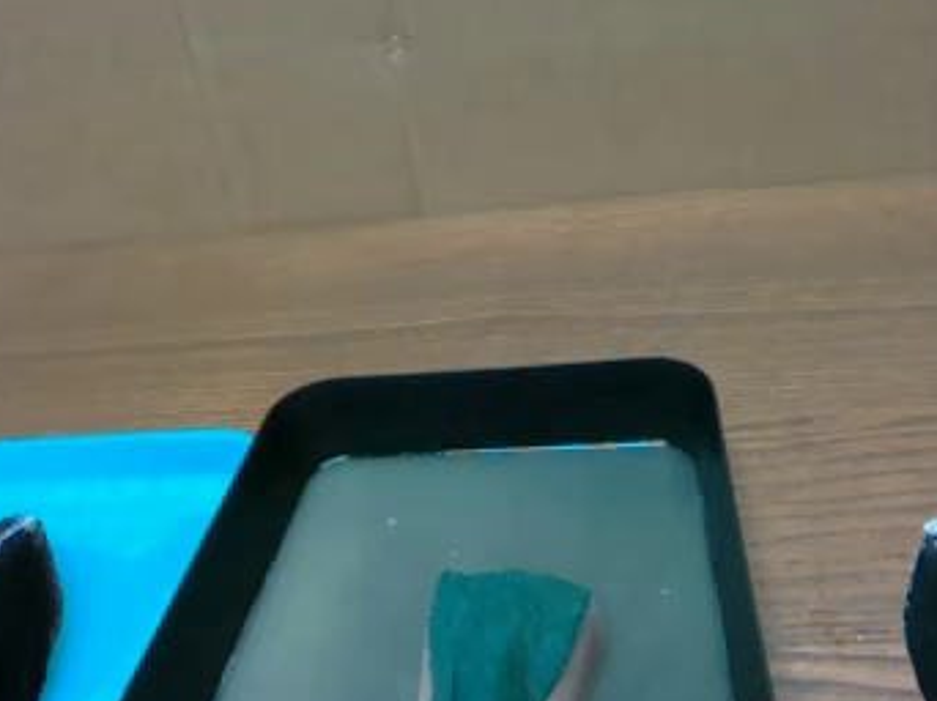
<question>Is the tray @ (121, 491) beyond where the jaws end up after a 400 millimetres advance along their pointing direction?</question>
<answer>No.</answer>
<question>I want to know the distance between the gripper fingertips and the green sponge. Tell me briefly.</question>
<answer>roughly 196 millimetres</answer>
<question>Side of the tray @ (121, 491) with respect to the end effector: left or right? Tell me briefly.</question>
<answer>Left, as far as I can tell.</answer>
